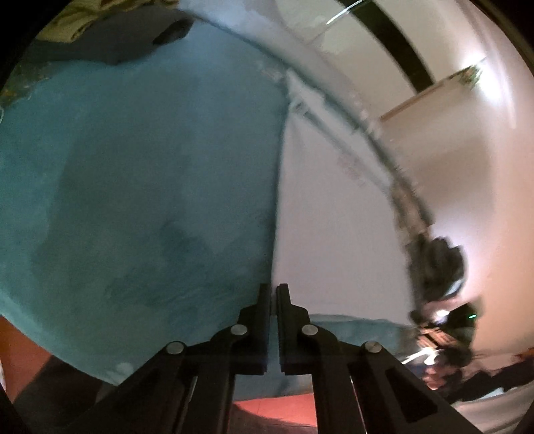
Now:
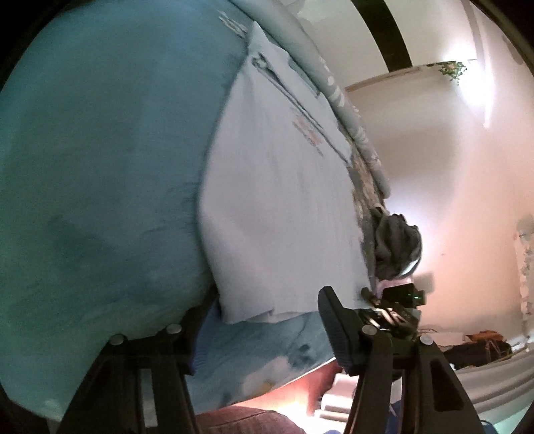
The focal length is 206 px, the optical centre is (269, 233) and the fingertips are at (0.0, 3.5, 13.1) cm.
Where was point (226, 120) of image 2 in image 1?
[283, 164]
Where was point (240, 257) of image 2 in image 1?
[301, 270]
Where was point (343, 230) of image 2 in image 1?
[387, 255]
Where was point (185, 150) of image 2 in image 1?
[255, 186]
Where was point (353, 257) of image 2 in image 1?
[398, 280]
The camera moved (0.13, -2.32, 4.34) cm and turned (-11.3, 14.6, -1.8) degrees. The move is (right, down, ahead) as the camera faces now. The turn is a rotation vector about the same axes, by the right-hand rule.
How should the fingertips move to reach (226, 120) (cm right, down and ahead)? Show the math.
In image 1: (283, 164)
Lens distortion: too large to triangulate
Depth ≈ 15.4 cm
Right of the camera ≈ -3.7 cm
Down from the camera ≈ -9.7 cm
Offset = (right, down, depth) − fingertips = (-3.7, -9.7, 15.4) − (0.0, 3.5, 13.1) = (-3.7, -13.2, 2.3) cm
Would closing now pinch that exact spot? no
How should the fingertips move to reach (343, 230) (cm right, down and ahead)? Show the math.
In image 1: (387, 255)
Lens distortion: too large to triangulate
Depth ≈ 32.7 cm
Right of the camera ≈ 12.3 cm
Down from the camera ≈ -0.5 cm
Offset = (right, down, depth) − fingertips = (12.3, -0.5, 32.7) − (0.0, 3.5, 13.1) = (12.3, -4.0, 19.6) cm
Would closing now pinch that exact spot? no
